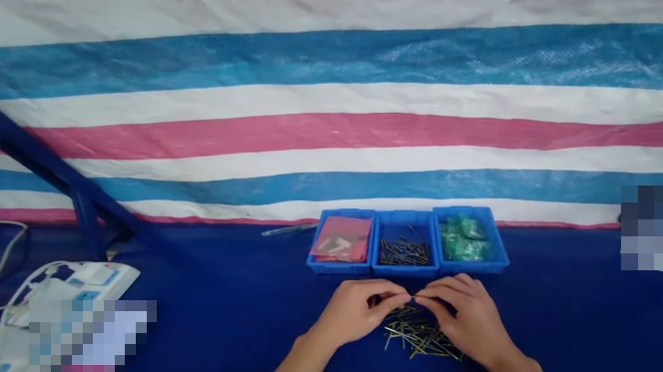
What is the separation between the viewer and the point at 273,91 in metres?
0.440

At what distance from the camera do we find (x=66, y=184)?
0.579 meters

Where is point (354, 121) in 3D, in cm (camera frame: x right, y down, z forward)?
(3.6, -12.3, 46.0)

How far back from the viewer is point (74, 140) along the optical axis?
0.508 meters

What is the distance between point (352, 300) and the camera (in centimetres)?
37.8

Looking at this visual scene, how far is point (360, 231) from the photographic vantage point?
1.614 feet

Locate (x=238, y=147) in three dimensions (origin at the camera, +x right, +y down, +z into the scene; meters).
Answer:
(-0.140, -0.078, 0.509)

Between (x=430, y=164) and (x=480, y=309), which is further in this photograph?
(x=430, y=164)

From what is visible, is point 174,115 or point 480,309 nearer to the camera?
point 480,309

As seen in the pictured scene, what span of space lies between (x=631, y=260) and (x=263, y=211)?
577 mm

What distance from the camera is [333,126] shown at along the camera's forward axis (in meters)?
0.473

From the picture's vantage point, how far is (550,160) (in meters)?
0.449

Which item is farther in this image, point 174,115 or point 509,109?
point 174,115

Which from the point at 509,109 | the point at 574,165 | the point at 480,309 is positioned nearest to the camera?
the point at 480,309

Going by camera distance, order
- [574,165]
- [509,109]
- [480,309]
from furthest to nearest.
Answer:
[574,165] → [509,109] → [480,309]

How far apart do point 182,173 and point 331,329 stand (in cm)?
38.5

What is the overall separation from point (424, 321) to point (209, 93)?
1.644ft

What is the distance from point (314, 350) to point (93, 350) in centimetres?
30.5

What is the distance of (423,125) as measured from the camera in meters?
0.441

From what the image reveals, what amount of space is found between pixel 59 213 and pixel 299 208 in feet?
1.868

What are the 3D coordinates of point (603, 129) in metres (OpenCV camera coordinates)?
(0.352, -0.098, 0.373)

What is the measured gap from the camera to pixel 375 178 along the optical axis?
1.749 ft

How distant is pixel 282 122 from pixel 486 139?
0.298 metres
